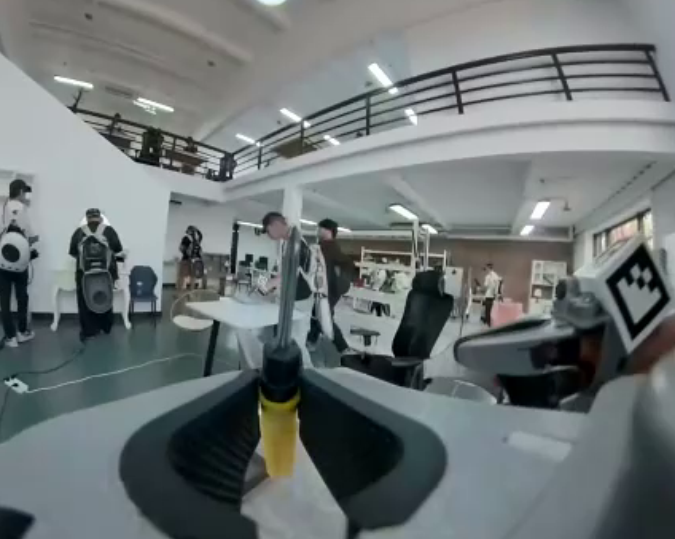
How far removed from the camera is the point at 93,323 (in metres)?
1.802

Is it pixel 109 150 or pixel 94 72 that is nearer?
pixel 109 150

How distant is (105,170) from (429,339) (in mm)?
4113

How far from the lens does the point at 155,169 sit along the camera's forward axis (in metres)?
3.632

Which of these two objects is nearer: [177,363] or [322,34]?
[177,363]

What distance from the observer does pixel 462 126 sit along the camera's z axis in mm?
2344

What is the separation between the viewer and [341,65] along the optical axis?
15.205ft

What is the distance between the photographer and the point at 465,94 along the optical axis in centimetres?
258.3

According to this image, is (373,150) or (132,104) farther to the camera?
(132,104)

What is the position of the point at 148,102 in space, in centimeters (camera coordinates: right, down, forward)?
(-533.5, -505.6, 471.0)

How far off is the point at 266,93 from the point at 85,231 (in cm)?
494.3

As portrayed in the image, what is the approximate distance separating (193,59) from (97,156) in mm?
4443

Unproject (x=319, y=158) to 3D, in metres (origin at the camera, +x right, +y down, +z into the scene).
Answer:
(-0.224, -1.668, 3.393)

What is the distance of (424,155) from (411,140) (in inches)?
9.13

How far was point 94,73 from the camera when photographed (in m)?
3.081

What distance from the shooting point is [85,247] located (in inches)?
62.38

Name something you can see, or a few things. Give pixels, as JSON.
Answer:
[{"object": "yellow handle", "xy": [279, 433]}]

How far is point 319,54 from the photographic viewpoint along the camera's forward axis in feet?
12.252
